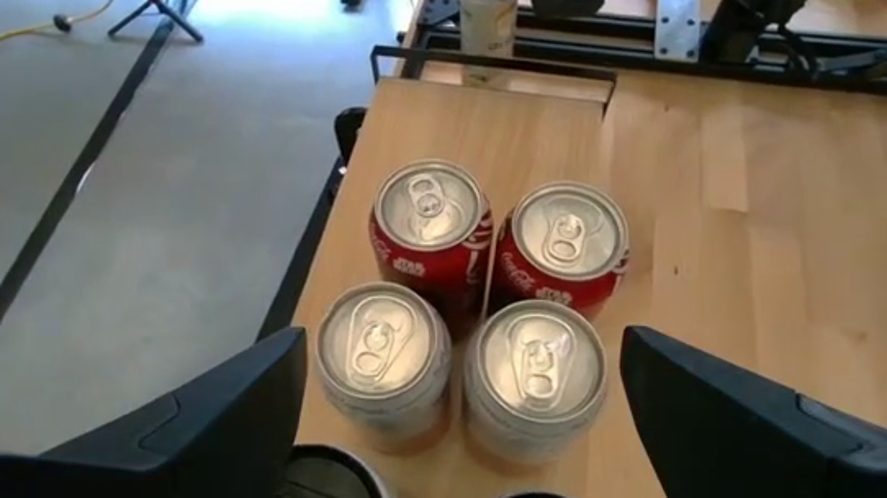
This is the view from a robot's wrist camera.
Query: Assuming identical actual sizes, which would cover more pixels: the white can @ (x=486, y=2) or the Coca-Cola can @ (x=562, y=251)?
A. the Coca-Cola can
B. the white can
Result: A. the Coca-Cola can
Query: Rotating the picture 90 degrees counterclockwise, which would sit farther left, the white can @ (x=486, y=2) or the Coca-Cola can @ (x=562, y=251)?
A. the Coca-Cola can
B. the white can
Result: B. the white can
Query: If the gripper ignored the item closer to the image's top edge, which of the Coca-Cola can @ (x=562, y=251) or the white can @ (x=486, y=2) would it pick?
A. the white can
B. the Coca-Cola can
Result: B. the Coca-Cola can
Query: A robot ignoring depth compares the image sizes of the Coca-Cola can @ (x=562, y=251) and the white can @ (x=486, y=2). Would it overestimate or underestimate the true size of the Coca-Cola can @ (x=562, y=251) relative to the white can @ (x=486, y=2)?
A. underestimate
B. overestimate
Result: B. overestimate
